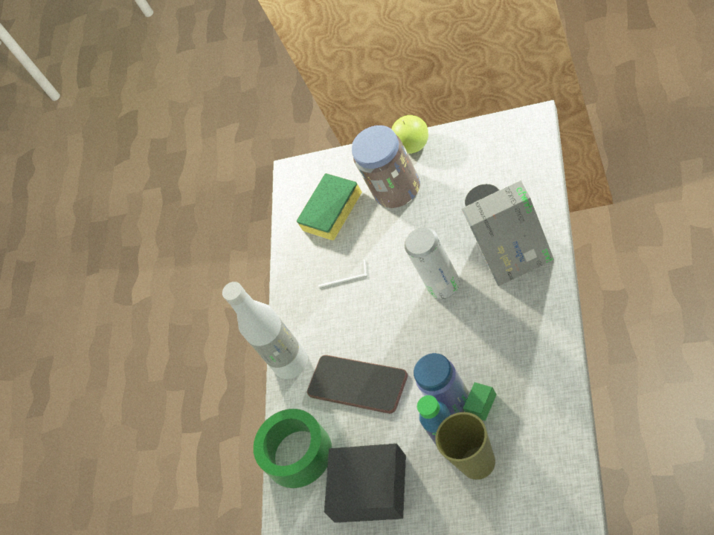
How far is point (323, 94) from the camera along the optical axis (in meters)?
2.57

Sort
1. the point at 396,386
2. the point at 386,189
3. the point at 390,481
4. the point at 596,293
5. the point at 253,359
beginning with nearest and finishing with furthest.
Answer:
the point at 390,481 → the point at 396,386 → the point at 386,189 → the point at 596,293 → the point at 253,359

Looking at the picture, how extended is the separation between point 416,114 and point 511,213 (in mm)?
864

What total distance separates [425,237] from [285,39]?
2.411ft

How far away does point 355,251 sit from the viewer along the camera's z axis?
6.761 ft

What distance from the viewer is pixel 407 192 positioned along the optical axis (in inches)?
80.72

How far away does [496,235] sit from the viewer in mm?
1832

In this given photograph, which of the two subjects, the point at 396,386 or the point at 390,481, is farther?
the point at 396,386

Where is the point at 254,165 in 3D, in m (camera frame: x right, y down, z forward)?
(-0.273, -0.273, 3.337)

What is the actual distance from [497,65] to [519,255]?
2.370 feet

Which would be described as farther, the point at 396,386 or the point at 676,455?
the point at 676,455

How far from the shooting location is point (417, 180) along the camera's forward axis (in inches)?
81.41

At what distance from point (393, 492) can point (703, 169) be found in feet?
4.74

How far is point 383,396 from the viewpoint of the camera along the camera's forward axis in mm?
1894

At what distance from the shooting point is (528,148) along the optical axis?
2.05 m

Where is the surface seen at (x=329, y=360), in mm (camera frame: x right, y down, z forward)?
(-42, 146, 1958)

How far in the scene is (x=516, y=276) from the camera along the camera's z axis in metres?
1.93
